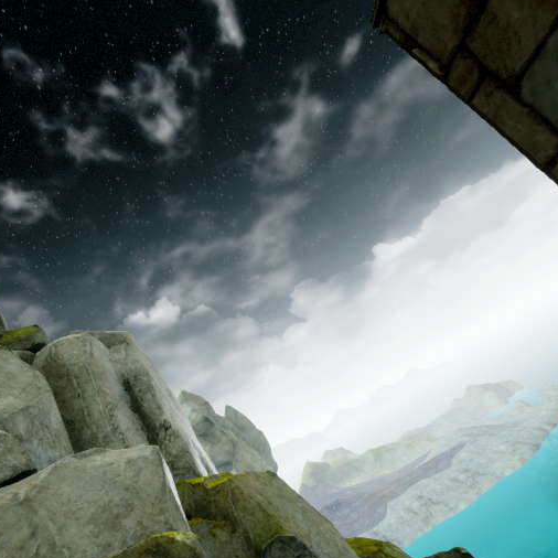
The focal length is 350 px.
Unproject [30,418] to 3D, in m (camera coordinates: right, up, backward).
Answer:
(-5.88, -3.30, -8.08)

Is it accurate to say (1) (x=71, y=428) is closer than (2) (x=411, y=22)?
No

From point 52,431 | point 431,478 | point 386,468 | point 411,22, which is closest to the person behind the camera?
point 411,22

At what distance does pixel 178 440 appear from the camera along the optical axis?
1370 cm

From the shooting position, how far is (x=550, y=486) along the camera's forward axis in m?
42.8

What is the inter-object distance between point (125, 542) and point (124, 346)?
12101 millimetres

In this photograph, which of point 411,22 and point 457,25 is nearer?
point 457,25

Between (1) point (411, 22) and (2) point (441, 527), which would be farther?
(2) point (441, 527)

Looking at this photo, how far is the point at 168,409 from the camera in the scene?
47.9 ft

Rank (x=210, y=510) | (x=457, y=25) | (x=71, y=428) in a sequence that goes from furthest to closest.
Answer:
(x=71, y=428) → (x=210, y=510) → (x=457, y=25)

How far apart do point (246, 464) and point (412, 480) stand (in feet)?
82.7

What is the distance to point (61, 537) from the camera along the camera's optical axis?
5.09 m

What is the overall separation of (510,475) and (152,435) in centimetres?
5061

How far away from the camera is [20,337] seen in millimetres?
17112

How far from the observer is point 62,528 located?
205 inches

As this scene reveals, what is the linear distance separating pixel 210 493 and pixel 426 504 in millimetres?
47666

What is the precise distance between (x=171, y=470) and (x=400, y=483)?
174 feet

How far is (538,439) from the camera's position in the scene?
165 feet

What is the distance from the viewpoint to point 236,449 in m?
56.7

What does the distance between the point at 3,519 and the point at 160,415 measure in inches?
335

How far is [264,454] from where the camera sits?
67011 millimetres

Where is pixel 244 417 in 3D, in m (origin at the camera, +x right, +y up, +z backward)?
(-7.31, -28.36, -71.55)

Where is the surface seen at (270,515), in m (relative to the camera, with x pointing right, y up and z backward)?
(-0.25, -6.43, -9.51)
